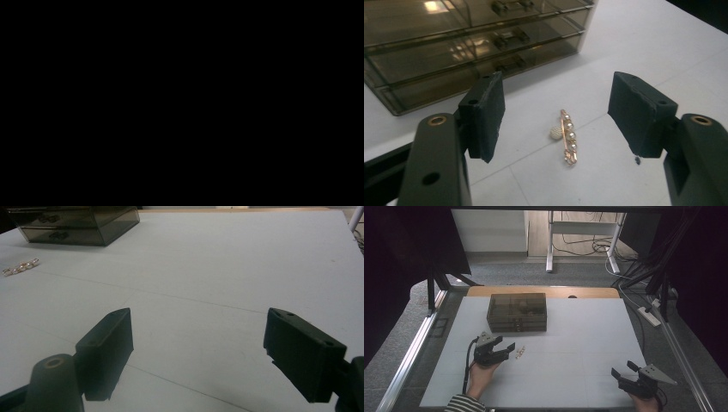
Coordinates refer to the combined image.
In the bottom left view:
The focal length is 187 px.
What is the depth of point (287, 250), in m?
0.259
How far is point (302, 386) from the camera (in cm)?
7.5
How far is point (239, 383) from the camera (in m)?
0.134
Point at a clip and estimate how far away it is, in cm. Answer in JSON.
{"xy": [20, 267], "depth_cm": 31.9}
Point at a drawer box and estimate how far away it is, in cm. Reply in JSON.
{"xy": [77, 222], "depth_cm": 33.6}
